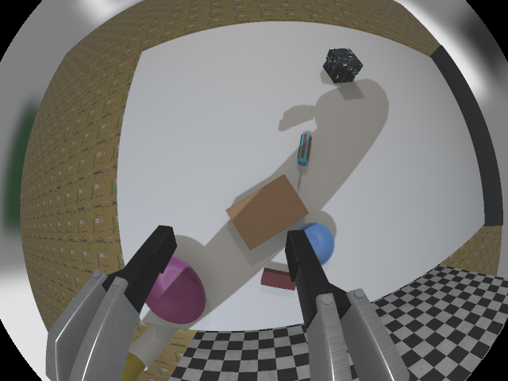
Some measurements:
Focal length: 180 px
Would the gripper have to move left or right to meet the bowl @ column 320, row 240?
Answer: Right, judging by the image.
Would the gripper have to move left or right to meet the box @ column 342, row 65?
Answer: Right, judging by the image.
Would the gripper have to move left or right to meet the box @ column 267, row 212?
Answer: Right, judging by the image.
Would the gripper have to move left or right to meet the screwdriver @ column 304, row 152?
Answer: Right, judging by the image.
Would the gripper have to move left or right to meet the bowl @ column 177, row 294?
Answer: Left, judging by the image.
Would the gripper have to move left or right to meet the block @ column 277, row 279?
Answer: Right, judging by the image.
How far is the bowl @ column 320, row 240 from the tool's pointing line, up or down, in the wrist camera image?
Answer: Estimate: 5.4 inches down.
